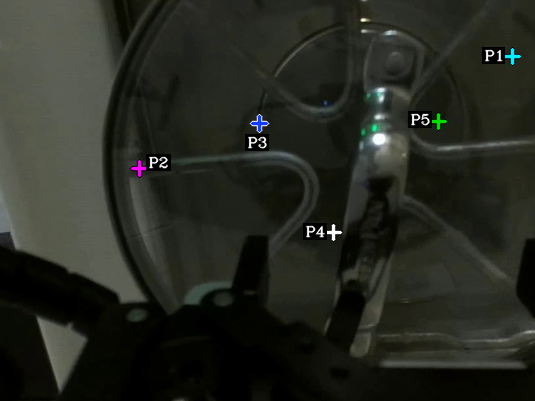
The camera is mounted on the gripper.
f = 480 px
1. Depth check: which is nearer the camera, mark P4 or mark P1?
mark P1
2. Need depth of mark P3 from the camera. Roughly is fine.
about 226 mm
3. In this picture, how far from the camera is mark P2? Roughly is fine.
about 217 mm
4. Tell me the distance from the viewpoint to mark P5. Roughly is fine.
about 215 mm
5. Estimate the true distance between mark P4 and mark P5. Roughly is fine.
about 70 mm
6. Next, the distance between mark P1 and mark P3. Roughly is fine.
about 112 mm
